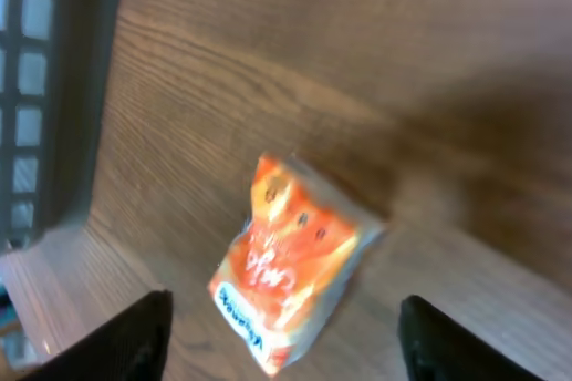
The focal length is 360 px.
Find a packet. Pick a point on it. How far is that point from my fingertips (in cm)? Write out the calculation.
Where the fingertips would meet: pixel (285, 312), depth ~ 9.5 cm
Packet: pixel (290, 260), depth ~ 13.2 cm
Forward = object depth - fingertip depth = 13.2 - 9.5 = 3.7 cm
Right of the fingertips ~ 0.2 cm
Down from the fingertips ~ -0.5 cm
Total distance = sqrt(forward**2 + right**2 + down**2) = sqrt(3.7**2 + 0.2**2 + (-0.5)**2) = 3.7 cm
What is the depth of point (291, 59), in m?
0.166
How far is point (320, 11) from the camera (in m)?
0.154
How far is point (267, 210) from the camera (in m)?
0.138
